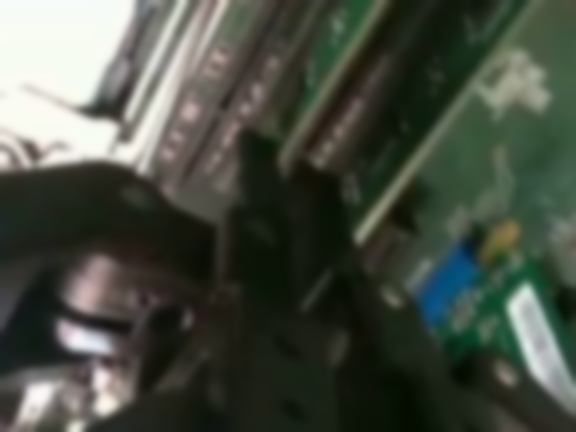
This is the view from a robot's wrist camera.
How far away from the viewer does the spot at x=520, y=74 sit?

Close to 173 mm.

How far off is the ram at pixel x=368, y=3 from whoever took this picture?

Maybe 156 mm.

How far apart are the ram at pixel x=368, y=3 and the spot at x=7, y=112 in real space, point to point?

80 mm

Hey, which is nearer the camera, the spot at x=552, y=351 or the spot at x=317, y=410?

The spot at x=317, y=410 is in front.

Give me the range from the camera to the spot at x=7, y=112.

The spot at x=7, y=112 sits about 171 mm away.

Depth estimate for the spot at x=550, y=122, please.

Estimated at 178 mm.

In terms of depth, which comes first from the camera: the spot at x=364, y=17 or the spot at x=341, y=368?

The spot at x=341, y=368 is the nearer one.

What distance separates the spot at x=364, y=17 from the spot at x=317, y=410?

It comes to 92 mm.

